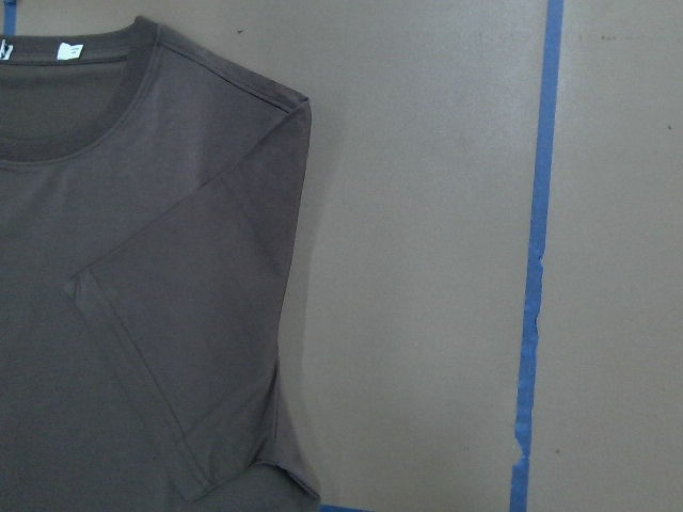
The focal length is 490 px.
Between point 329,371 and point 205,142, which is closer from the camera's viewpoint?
point 329,371

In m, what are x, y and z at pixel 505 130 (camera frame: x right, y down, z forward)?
(0.108, -0.082, 0.327)

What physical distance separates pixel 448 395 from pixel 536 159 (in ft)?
0.537

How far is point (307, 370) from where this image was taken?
1.082ft

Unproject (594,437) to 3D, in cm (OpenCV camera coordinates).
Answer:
(15.6, 11.3, 30.4)

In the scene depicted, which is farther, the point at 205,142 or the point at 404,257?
the point at 205,142

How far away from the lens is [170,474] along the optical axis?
332 millimetres

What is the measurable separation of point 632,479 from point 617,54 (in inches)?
10.59

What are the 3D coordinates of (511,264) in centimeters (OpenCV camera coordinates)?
(10.9, 0.6, 31.9)

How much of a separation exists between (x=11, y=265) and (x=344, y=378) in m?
0.258

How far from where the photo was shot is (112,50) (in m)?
0.366

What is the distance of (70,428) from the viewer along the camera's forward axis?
344 mm

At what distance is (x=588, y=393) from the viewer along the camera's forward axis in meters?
0.307

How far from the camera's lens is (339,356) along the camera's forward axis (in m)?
0.328

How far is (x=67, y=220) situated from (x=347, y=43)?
0.782ft

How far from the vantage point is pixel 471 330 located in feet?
1.046

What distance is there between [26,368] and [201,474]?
0.488 feet

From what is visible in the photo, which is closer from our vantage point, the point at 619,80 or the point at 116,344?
the point at 619,80

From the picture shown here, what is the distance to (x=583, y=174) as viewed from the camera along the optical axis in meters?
0.318

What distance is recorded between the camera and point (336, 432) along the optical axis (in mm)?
324

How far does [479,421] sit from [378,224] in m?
0.143
